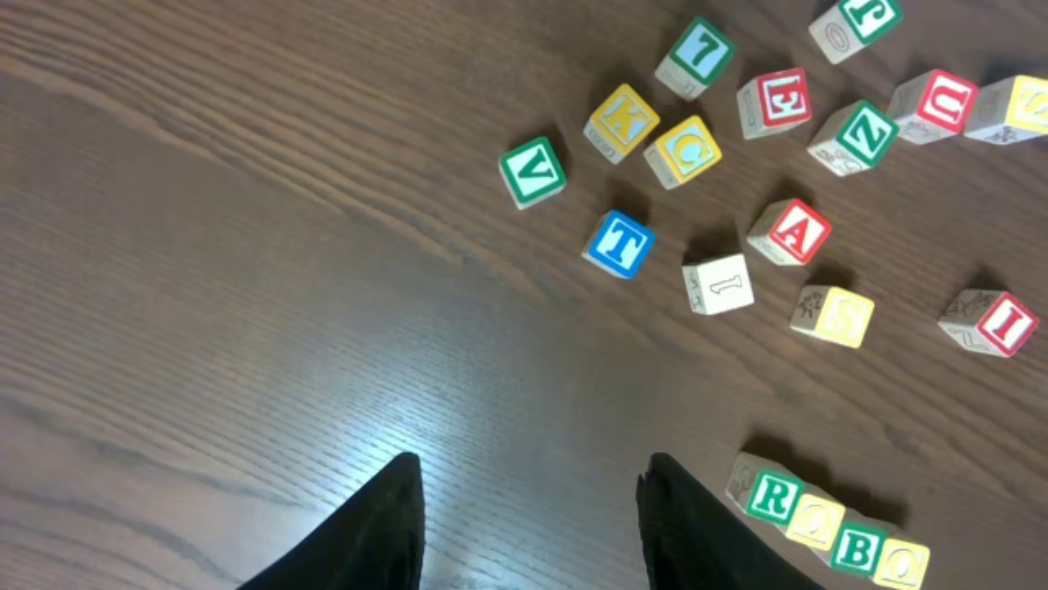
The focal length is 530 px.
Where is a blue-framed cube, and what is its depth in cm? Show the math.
Location: (619, 243)
Edges: (594, 231), (644, 258)
Apparent size = √((644 - 594)² + (258 - 231)²) = 57 px
Actual size ≈ 3.3 cm
Depth = focal length × actual size / apparent size = 530 × 3.3 / 57 = 30.7 cm
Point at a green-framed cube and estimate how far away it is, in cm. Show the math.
Location: (529, 166)
Edges: (519, 146), (545, 199)
Apparent size = √((545 - 519)² + (199 - 146)²) = 59 px
Actual size ≈ 3.3 cm
Depth = focal length × actual size / apparent size = 530 × 3.3 / 59 = 29.6 cm
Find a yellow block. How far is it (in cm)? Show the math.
Location: (845, 313)
Edges: (836, 342), (853, 294)
Apparent size = √((853 - 836)² + (342 - 294)²) = 51 px
Actual size ≈ 3.0 cm
Depth = focal length × actual size / apparent size = 530 × 3.0 / 51 = 31.2 cm
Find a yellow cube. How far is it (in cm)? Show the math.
Location: (682, 154)
Edges: (655, 171), (710, 135)
Apparent size = √((710 - 655)² + (171 - 135)²) = 66 px
Actual size ≈ 3.6 cm
Depth = focal length × actual size / apparent size = 530 × 3.6 / 66 = 28.9 cm
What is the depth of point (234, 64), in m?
0.32
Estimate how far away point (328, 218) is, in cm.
32.8
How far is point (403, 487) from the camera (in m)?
0.08
